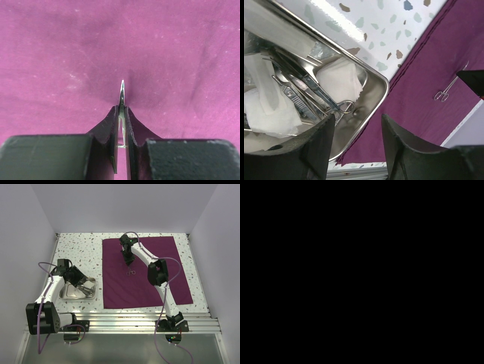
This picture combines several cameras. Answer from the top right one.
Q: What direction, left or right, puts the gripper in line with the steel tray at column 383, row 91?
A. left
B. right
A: B
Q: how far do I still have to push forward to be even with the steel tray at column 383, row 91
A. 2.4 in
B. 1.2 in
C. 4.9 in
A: A
